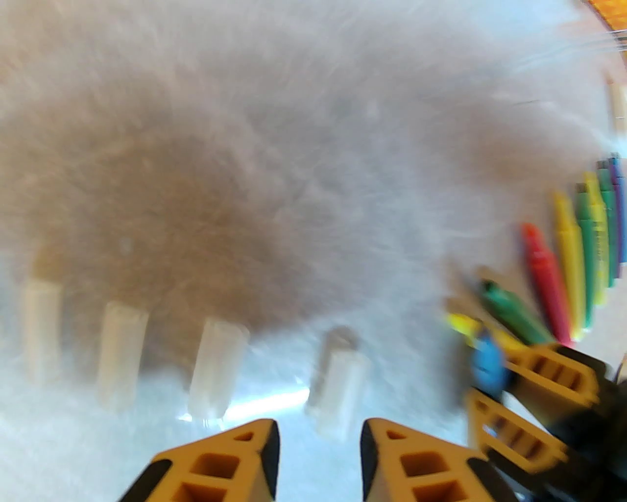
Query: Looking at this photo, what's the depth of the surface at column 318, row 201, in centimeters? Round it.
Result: Looking through the camera, the surface at column 318, row 201 is about 12 cm away.
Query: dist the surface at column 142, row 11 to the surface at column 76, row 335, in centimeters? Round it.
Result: Taking depth into account, the surface at column 142, row 11 and the surface at column 76, row 335 are 12 cm apart.
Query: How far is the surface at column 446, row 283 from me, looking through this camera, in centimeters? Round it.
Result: From the lens, the surface at column 446, row 283 is about 14 cm away.
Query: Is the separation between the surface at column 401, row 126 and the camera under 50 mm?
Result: No
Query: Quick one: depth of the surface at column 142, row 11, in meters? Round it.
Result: In camera coordinates, the surface at column 142, row 11 has a depth of 0.08 m.
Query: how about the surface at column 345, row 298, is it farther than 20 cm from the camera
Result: No
